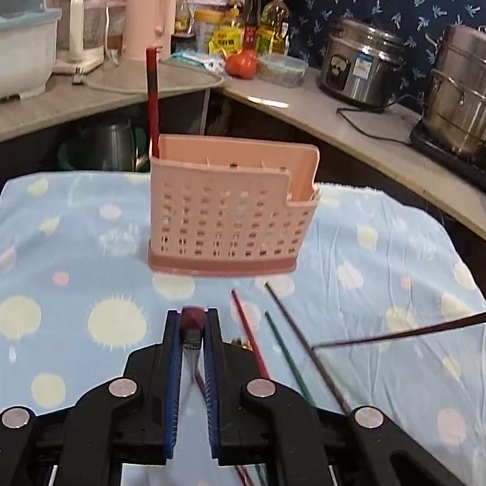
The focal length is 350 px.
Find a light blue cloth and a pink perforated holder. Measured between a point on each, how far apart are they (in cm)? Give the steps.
Light blue cloth: at (60, 295), depth ≈ 36.8 cm
Pink perforated holder: at (234, 207), depth ≈ 35.9 cm
Difference across the image ≈ 21.3 cm
Depth difference = 36.8 − 35.9 = 0.9 cm
Straight-line distance = √(difference across the image² + depth difference²) = √(21.3² + 0.9²) = 21.3 cm
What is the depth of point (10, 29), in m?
0.514
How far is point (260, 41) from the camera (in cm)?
111.3
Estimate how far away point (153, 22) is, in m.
0.866
